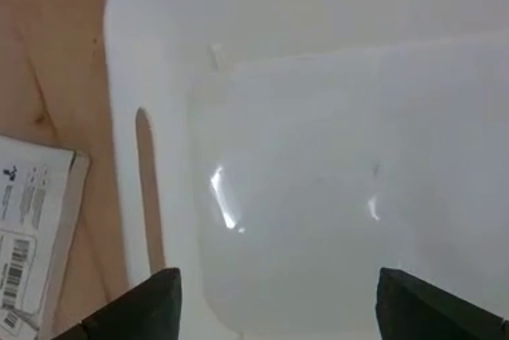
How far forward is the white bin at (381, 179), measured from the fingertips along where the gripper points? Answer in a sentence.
Ignoring sideways offset, the white bin at (381, 179) is ahead of the fingertips along the gripper's axis by 90 mm.
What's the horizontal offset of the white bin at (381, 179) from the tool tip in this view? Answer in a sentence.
The side offset from the fingertips to the white bin at (381, 179) works out to 49 mm to the right.
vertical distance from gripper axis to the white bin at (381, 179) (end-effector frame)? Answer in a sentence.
In the gripper's own frame, the white bin at (381, 179)'s up/down displacement from the approach line is 5 mm up.
